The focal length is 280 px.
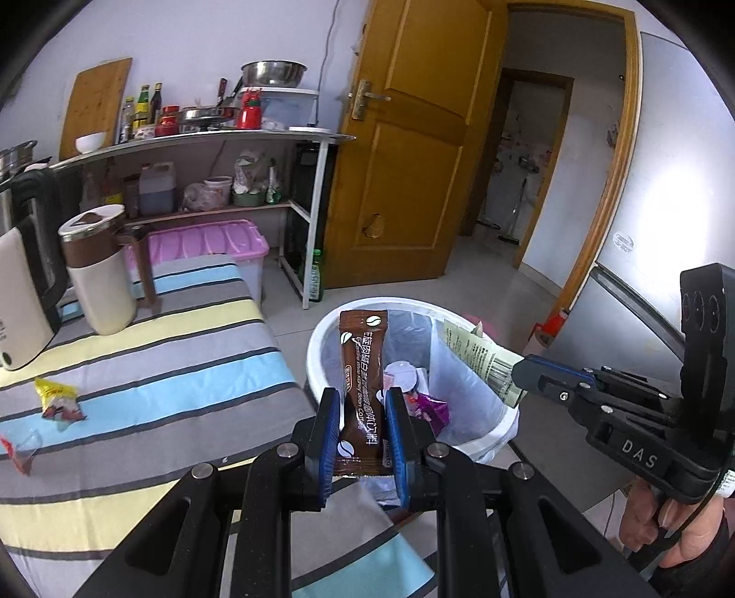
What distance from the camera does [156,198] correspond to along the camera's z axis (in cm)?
81.8

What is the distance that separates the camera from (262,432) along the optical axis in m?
0.205

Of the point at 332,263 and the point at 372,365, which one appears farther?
the point at 332,263

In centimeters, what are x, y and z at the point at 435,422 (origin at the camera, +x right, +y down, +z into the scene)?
(9.0, 12.8, 33.4)

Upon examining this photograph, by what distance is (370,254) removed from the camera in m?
1.358

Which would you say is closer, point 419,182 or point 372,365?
point 372,365

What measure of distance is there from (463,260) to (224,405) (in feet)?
7.270

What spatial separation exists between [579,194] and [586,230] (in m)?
0.301

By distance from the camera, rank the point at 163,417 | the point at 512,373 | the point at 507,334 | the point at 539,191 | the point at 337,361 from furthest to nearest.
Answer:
the point at 539,191 → the point at 507,334 → the point at 337,361 → the point at 163,417 → the point at 512,373

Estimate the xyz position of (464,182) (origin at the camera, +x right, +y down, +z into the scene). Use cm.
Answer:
(55.2, -76.2, 135.3)

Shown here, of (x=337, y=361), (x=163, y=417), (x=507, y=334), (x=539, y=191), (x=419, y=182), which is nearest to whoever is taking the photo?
(x=163, y=417)

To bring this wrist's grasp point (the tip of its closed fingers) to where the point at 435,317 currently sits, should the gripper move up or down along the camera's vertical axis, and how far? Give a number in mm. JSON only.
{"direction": "up", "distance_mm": 41}

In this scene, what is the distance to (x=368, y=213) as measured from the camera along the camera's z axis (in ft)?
3.995

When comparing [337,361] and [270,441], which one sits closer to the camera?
[270,441]

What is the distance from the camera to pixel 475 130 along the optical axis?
1162 mm

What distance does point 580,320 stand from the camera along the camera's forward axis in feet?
1.856

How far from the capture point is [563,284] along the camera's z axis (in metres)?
1.996

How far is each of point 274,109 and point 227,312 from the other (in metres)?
0.972

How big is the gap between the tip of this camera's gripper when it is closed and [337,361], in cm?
23.2

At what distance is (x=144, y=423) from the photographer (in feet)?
0.570

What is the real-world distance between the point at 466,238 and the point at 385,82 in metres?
2.195

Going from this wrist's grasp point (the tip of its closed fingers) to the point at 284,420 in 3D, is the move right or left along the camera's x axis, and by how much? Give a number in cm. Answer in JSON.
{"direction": "left", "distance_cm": 6.6}

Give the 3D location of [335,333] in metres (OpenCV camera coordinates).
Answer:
(-0.035, 0.014, 0.341)

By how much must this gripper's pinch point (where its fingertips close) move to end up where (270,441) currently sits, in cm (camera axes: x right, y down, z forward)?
(-7.3, 5.9, 6.9)

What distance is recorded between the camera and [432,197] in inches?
52.25

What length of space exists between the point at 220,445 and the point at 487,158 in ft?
10.351

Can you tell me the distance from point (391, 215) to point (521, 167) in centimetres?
271.9
